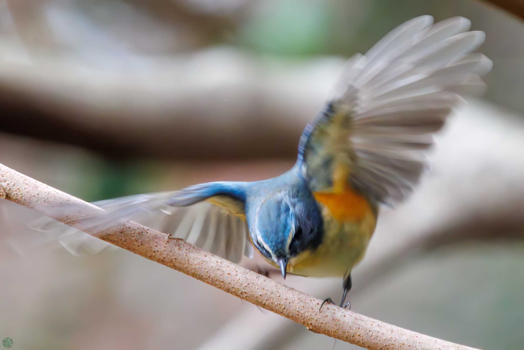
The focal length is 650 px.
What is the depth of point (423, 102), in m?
0.220
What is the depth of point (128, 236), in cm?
21.5
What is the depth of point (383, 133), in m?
0.233
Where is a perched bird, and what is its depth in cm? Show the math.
Position in the image: (329, 160)
Endpoints: (68, 249), (483, 57)
Span in pixels = sqrt((483 - 68)^2 + (249 - 57)^2) = 457 px
Physical span: about 16.5 cm
Distance = focal length * physical span / span in pixels = 650 * 16.5 / 457 = 23.5 cm
